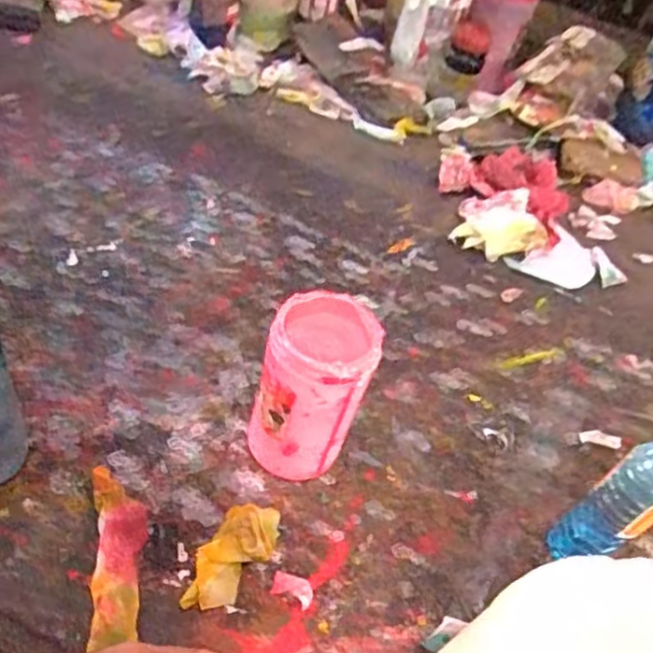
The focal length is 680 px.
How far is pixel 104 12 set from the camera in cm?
120.7

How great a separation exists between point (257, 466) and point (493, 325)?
375 mm

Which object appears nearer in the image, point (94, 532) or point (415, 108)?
point (94, 532)

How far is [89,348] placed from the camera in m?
0.73

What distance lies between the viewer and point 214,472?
658 millimetres

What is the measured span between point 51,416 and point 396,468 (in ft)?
1.18

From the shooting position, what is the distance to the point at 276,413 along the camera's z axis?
60.8 centimetres

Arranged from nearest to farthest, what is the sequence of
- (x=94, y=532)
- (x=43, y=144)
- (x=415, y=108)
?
(x=94, y=532), (x=43, y=144), (x=415, y=108)

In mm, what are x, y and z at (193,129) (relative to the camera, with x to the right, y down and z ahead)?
(-200, -255, 1062)

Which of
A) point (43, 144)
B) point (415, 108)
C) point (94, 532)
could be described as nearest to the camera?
point (94, 532)

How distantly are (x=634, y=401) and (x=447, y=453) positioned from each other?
0.26m

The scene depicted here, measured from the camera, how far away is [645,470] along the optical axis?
59.4 cm

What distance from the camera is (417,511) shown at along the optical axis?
676 mm

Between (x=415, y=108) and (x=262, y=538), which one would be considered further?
(x=415, y=108)

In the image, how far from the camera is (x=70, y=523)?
1.905ft

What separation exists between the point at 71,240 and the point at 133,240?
0.07 m

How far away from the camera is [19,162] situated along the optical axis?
93.2 cm

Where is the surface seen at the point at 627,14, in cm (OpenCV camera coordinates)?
(58.0, -56.9, 168.5)

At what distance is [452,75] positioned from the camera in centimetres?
117.8

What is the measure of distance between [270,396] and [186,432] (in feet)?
0.43

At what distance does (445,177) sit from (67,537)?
729mm

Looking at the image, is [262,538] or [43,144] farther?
[43,144]

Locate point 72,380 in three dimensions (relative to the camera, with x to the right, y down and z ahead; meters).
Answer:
(-0.270, 0.063, 0.698)
